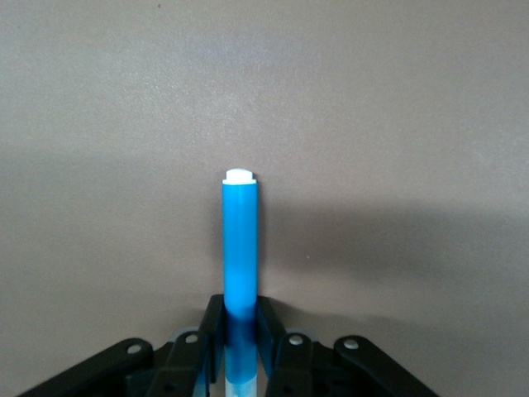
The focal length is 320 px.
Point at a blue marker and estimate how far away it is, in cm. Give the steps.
Pixel: (240, 185)
Opposite edges: (224, 282), (256, 282)
Span in the image = 256 − 224 = 32 px
Real span ≈ 1.4 cm
Distance = focal length × real span ÷ span in the image = 320 × 1.4 ÷ 32 = 14.0 cm
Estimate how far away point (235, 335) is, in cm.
14.4
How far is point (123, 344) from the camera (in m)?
0.11
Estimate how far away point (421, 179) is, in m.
0.14
